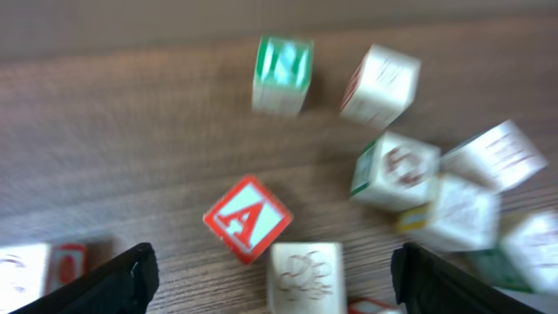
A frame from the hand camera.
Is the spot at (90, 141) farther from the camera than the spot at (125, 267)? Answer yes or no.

yes

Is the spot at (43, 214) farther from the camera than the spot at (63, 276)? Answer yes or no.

yes

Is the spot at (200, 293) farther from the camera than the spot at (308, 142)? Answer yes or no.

no

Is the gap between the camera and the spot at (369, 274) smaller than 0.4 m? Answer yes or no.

yes

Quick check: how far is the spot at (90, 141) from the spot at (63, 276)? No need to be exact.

0.08 m

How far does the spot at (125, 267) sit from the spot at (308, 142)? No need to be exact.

0.13 m

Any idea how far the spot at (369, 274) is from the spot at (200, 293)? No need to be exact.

0.09 m

